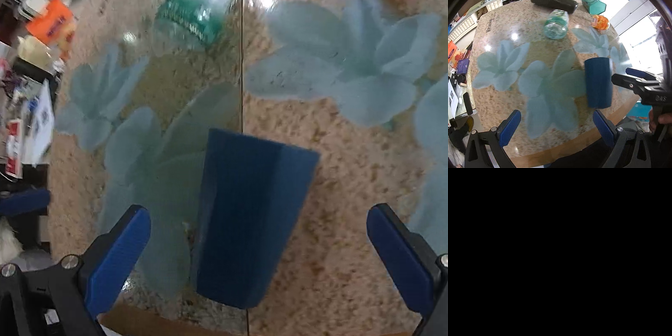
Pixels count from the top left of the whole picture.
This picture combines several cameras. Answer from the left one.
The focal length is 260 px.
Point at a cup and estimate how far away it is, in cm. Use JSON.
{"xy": [250, 221], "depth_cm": 14.6}
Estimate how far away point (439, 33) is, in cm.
19.4
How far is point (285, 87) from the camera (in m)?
0.22
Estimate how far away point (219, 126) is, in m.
0.23
